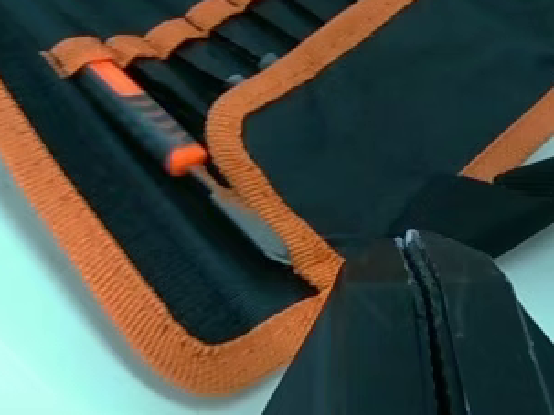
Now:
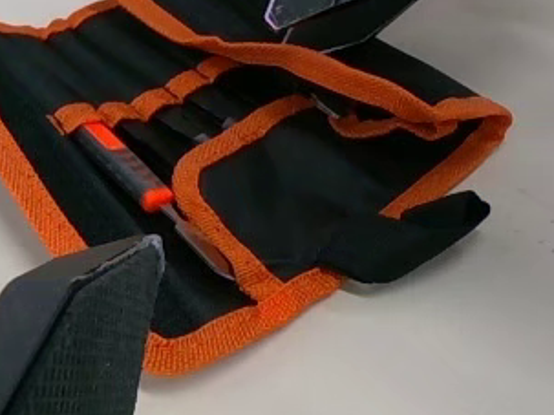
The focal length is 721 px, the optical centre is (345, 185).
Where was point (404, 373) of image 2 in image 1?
hidden
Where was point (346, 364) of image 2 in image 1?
hidden
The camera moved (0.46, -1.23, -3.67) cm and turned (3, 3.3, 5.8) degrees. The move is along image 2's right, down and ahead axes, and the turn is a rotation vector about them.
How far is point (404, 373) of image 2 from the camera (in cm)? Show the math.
In image 1: hidden, so can't triangulate
Depth ≈ 18.3 cm
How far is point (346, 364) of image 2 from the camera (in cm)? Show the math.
In image 1: hidden, so can't triangulate
Depth ≈ 18.4 cm
